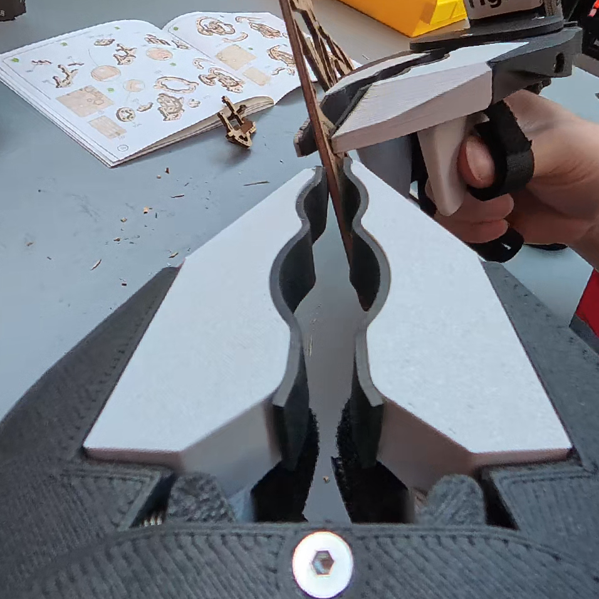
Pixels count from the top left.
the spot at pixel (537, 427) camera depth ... 6.8 centimeters.
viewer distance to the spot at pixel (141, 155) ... 32.1 centimeters.
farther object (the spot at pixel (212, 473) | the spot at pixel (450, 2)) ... The spot at pixel (450, 2).
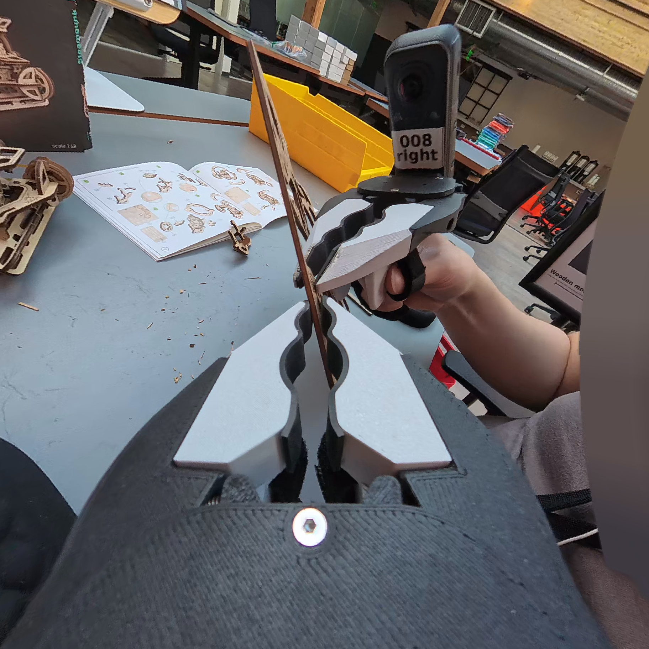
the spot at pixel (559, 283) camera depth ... 67.6 centimeters.
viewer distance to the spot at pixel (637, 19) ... 467.6 centimeters.
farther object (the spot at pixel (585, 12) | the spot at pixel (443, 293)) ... The spot at pixel (585, 12).
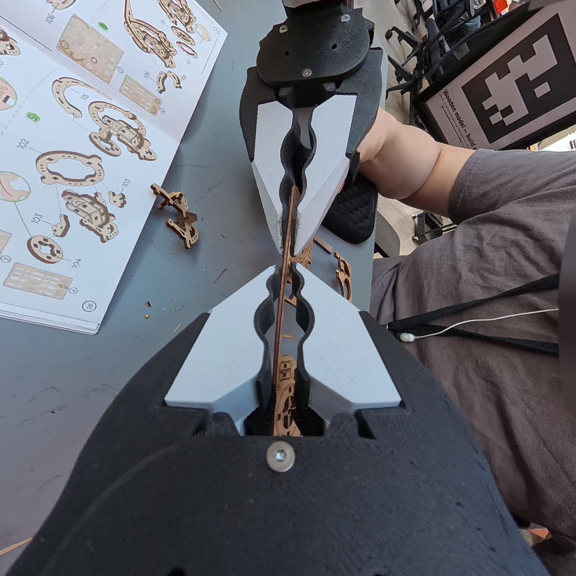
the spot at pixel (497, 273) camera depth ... 29.5 centimeters.
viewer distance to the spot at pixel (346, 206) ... 29.2 centimeters.
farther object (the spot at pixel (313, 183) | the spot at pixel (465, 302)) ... The spot at pixel (465, 302).
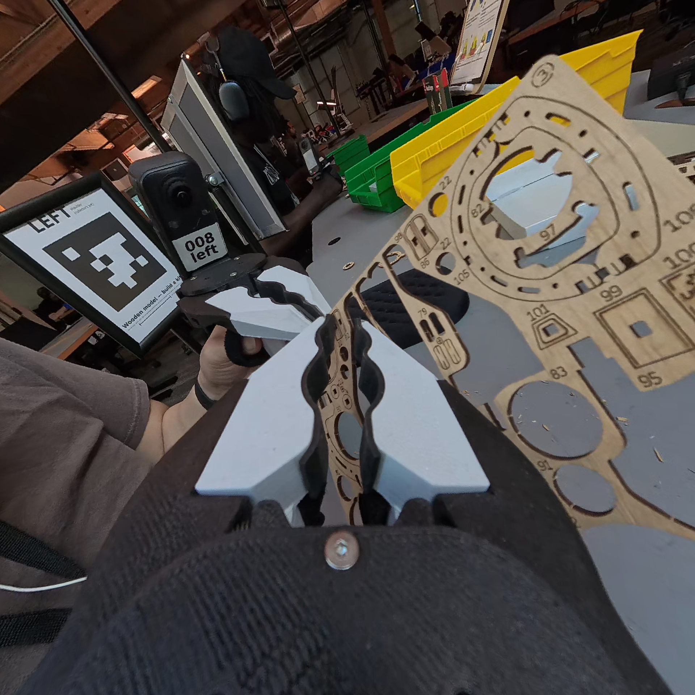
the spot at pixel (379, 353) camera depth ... 10.8 centimeters.
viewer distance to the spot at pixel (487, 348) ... 25.2 centimeters.
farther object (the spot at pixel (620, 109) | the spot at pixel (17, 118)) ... The spot at pixel (17, 118).
